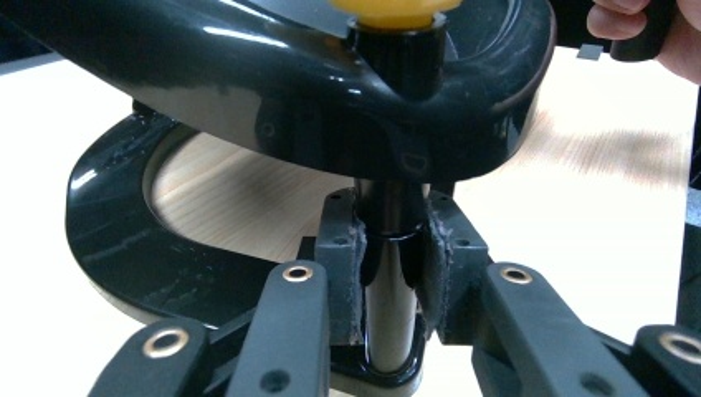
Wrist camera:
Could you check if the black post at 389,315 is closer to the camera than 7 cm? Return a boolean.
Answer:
false
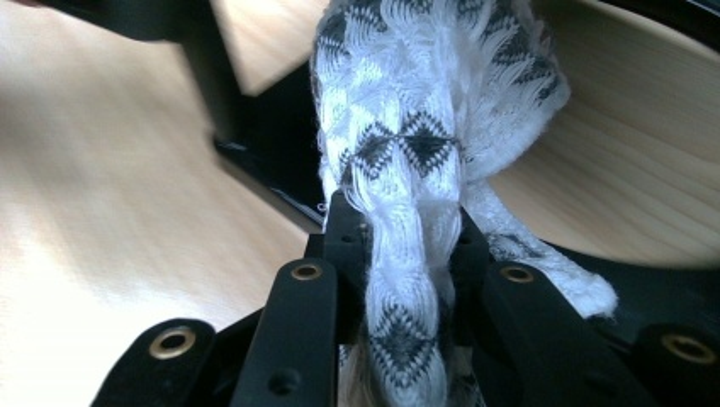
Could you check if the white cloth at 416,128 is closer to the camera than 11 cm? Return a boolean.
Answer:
true
